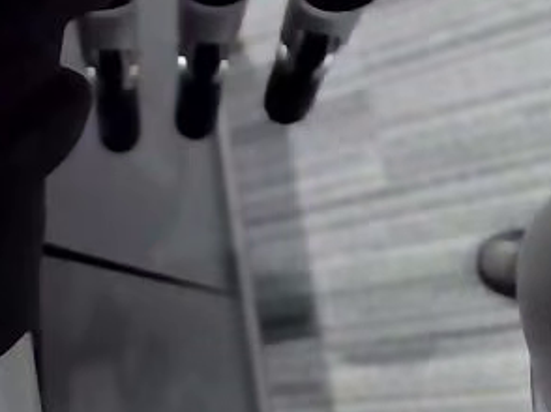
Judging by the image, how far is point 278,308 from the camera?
0.616 metres

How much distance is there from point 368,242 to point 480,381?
0.157 metres

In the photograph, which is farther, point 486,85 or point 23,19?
point 486,85

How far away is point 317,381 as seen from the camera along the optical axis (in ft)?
1.935

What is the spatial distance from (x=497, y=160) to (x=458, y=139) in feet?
0.129

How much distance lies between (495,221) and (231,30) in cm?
48.7

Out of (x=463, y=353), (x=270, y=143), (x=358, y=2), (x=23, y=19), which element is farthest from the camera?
(x=270, y=143)

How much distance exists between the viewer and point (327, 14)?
0.122 m

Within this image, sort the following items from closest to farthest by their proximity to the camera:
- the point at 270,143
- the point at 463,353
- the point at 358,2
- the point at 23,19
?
the point at 23,19
the point at 358,2
the point at 463,353
the point at 270,143

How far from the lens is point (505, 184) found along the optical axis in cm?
57.3

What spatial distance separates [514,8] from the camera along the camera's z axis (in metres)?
0.596

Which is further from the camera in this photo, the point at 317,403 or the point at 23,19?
the point at 317,403

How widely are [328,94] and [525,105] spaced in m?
0.185

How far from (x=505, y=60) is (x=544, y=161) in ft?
0.345

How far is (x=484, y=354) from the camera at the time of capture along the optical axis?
1.811 ft

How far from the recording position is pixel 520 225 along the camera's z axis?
563 millimetres

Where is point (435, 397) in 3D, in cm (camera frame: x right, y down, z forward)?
(14.3, 17.6, 55.6)

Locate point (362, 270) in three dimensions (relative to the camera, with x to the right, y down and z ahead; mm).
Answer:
(84, 65, 595)

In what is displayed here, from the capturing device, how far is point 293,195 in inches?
24.83

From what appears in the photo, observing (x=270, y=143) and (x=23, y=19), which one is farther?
(x=270, y=143)

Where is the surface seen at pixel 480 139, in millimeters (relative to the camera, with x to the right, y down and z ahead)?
(191, -64, 584)

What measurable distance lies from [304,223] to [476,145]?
7.11 inches

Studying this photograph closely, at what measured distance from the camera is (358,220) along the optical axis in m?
0.605
